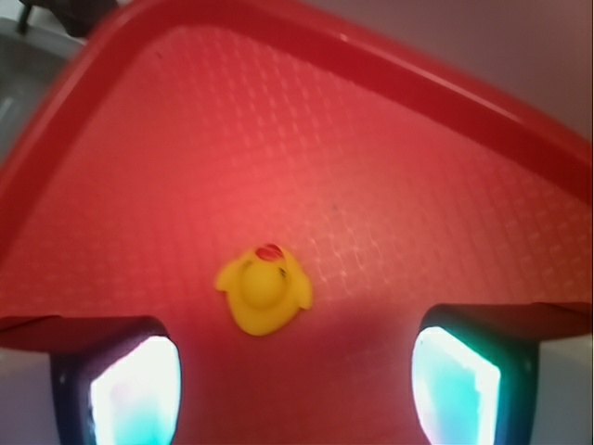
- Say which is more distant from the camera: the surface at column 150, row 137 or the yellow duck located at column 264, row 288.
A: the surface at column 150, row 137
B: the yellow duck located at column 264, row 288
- A
